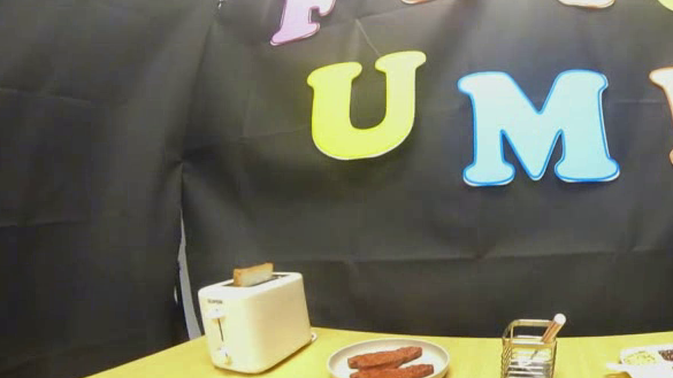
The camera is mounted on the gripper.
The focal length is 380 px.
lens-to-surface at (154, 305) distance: 1.08 metres
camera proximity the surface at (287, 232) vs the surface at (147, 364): The surface at (147, 364)
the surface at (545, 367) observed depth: 0.39 metres
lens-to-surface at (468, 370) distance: 0.48 metres
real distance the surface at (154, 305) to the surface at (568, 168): 1.25 metres
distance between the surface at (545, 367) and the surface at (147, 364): 0.75 metres
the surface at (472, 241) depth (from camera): 0.74 metres
